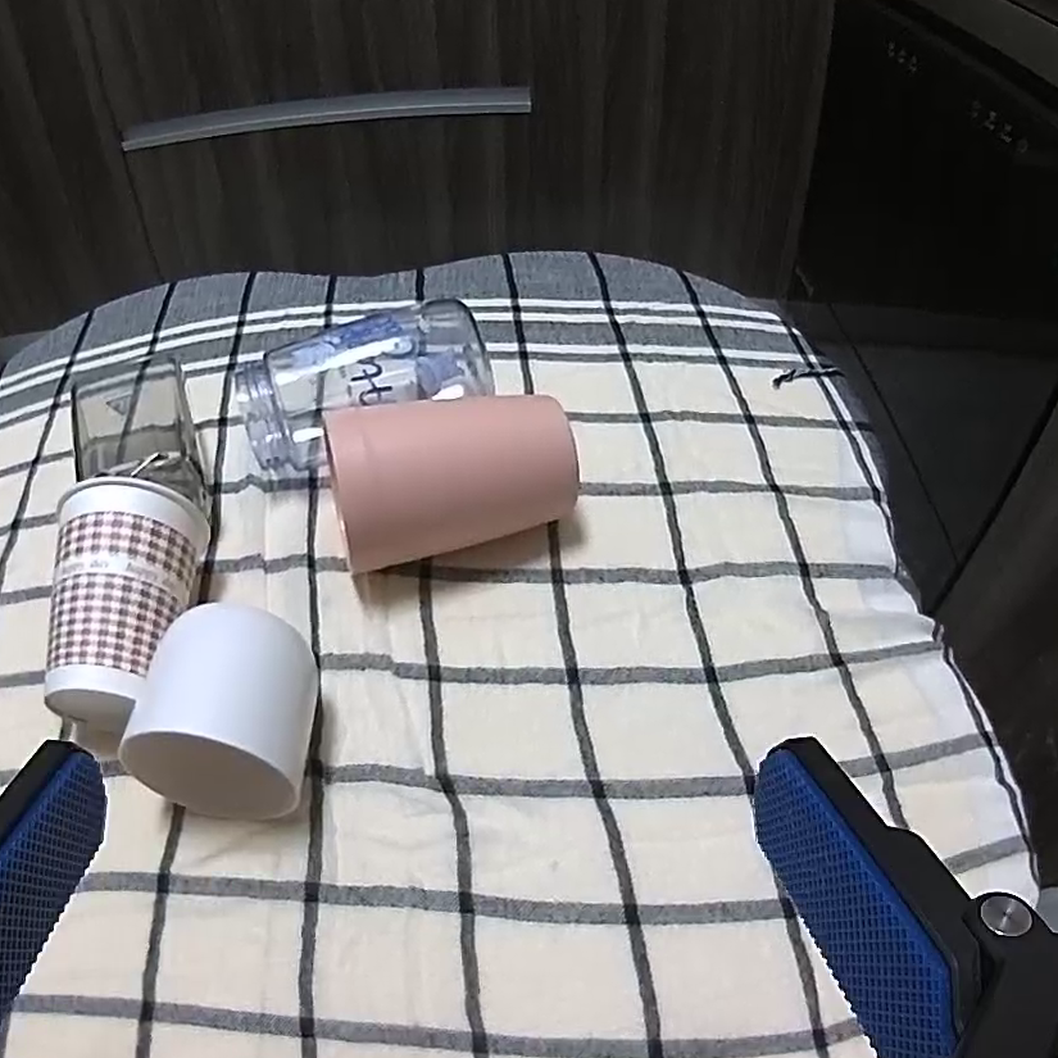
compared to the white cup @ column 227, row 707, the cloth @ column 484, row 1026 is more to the right in this shot.
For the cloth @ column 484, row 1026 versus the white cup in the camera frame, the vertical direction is down.
